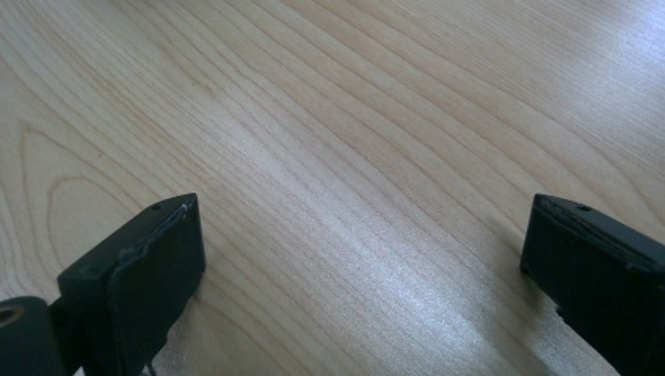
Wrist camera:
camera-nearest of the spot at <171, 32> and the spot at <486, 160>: the spot at <486, 160>
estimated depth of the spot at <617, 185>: 11 centimeters
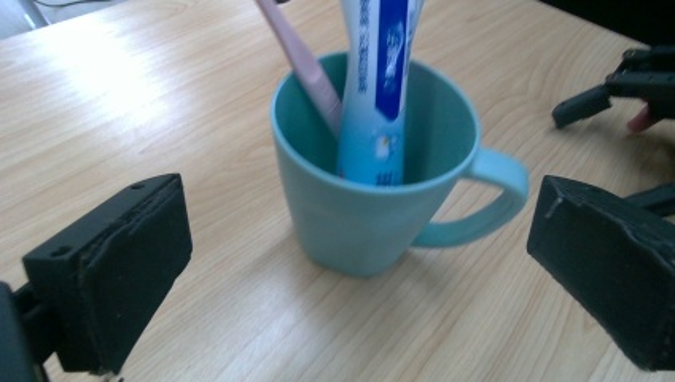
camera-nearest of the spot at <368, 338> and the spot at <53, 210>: the spot at <368, 338>
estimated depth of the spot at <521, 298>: 21 centimeters
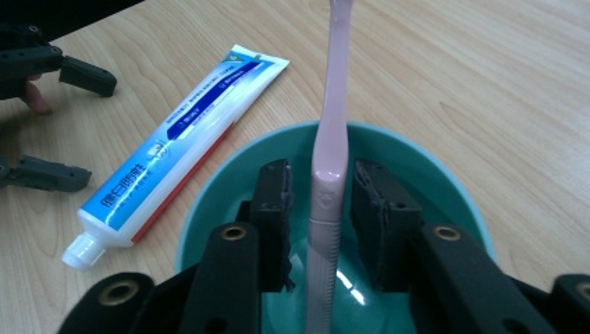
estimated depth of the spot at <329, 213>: 9 centimeters
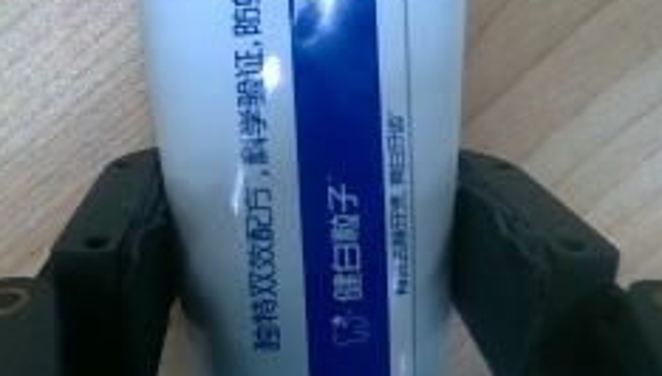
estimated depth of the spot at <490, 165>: 9 centimeters
